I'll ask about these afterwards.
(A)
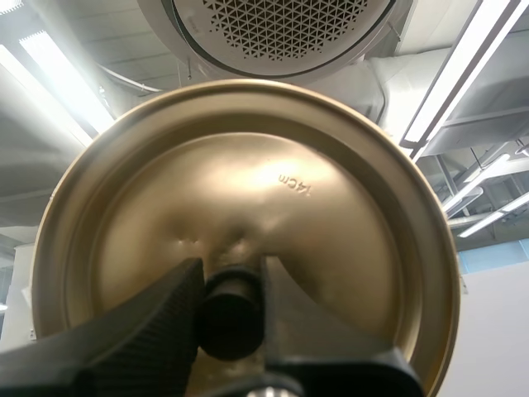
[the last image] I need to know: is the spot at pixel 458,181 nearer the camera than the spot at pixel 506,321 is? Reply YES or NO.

NO

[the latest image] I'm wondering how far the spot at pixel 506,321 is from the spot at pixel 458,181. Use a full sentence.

A string stretched from the spot at pixel 458,181 to the spot at pixel 506,321 would measure 12.2ft.

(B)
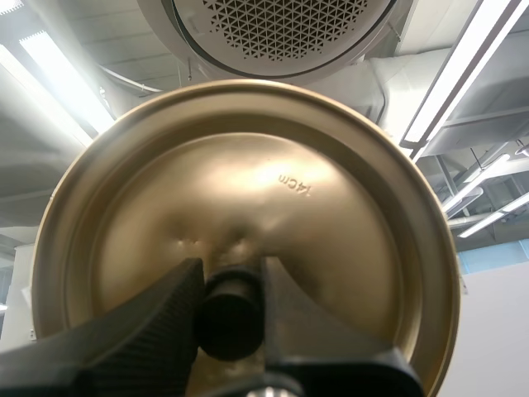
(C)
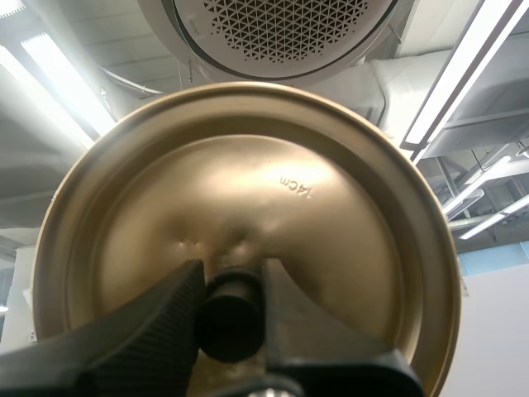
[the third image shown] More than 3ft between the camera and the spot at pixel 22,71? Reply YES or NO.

YES

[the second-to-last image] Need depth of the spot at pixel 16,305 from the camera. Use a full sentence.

The camera sees the spot at pixel 16,305 at a depth of 12.0ft.

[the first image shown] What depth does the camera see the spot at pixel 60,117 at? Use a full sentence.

The picture puts the spot at pixel 60,117 at a depth of 4.9ft.

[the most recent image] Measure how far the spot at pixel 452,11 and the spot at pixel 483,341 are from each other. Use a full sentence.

In the real scene, the spot at pixel 452,11 and the spot at pixel 483,341 are separated by 6.8ft, point to point.

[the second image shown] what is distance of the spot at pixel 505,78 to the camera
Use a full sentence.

The spot at pixel 505,78 sits 6.4ft from the camera.

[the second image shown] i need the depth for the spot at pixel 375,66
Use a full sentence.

The camera's distance to the spot at pixel 375,66 comes out to 6.7ft.

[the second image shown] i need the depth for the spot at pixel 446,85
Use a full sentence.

The camera's distance to the spot at pixel 446,85 comes out to 5.4ft.

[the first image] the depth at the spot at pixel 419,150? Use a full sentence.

Relative to the camera, the spot at pixel 419,150 sits at a depth of 7.3ft.

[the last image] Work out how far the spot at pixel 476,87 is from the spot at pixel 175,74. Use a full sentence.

Measured point to point, the spot at pixel 476,87 and the spot at pixel 175,74 are 6.4ft apart.

